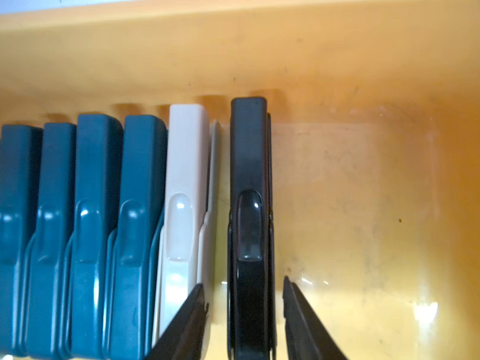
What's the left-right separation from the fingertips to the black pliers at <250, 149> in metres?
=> Left: 0.005 m.
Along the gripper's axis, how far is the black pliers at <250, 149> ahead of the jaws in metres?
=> 0.043 m.
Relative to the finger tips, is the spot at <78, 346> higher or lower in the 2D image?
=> Lower.
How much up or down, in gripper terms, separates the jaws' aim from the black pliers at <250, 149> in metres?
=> Up: 0.052 m.
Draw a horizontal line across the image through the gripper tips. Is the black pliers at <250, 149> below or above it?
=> Above.
